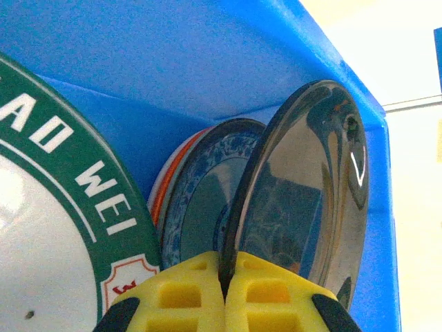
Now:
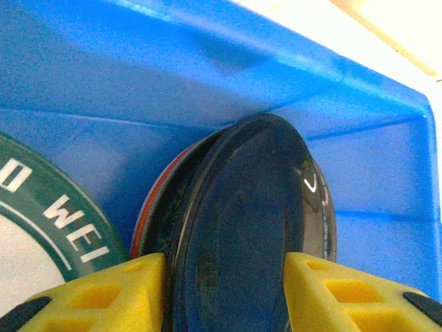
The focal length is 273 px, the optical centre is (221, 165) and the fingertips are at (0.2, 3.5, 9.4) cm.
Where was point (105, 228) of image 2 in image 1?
[135, 199]
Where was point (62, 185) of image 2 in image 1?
[99, 150]
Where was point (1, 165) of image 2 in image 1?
[43, 122]
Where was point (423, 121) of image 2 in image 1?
[381, 131]
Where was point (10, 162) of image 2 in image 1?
[53, 120]
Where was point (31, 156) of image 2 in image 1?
[72, 115]
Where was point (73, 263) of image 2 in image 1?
[99, 234]
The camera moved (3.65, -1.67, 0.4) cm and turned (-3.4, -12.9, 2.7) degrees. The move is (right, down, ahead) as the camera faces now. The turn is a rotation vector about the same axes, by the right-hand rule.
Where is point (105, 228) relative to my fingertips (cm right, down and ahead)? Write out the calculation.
Same point in image 1: (135, 199)
Lens distortion: small
Corrected for the turn = (135, 199) rotated by (3.4, 12.9, -2.7) degrees = (201, 184)
Shift in x = 201 − 105 = 96 px
Pixels from centre = 201 − 221 = -20 px
Depth = (focal length × move right − pixels from centre × move ahead) ÷ shift = (273 × 3.65 − (-20) × 0.4) ÷ 96 = (996.45 − (-8)) ÷ 96 = 1004.45 ÷ 96 = 10.5 cm
Right of the camera = (x − centre x) × depth ÷ focal length = (105 − 221) × 10.5 ÷ 273 = -4.5 cm
Down from the camera = (y − centre y) × depth ÷ focal length = (228 − 165) × 10.5 ÷ 273 = 2.4 cm
Offset = (right, down, depth) − fingertips = (-4.5, 2.4, 10.5) − (0.2, 3.5, 9.4) = (-4.7, -1.1, 1.1) cm
Between the fingers? maybe
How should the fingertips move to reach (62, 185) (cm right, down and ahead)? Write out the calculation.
Same point in image 1: (99, 150)
Lens distortion: small
Corrected for the turn = (99, 150) rotated by (3.4, 12.9, -2.7) degrees = (166, 139)
Shift in x = 166 − 62 = 104 px
Pixels from centre = 166 − 221 = -55 px
Depth = (focal length × move right − pixels from centre × move ahead) ÷ shift = (273 × 3.65 − (-55) × 0.4) ÷ 104 = (996.45 − (-22)) ÷ 104 = 1018.45 ÷ 104 = 9.8 cm
Right of the camera = (x − centre x) × depth ÷ focal length = (62 − 221) × 9.8 ÷ 273 = -5.7 cm
Down from the camera = (y − centre y) × depth ÷ focal length = (185 − 165) × 9.8 ÷ 273 = 0.7 cm
Offset = (right, down, depth) − fingertips = (-5.7, 0.7, 9.8) − (0.2, 3.5, 9.4) = (-5.9, -2.8, 0.4) cm
Between the fingers? no
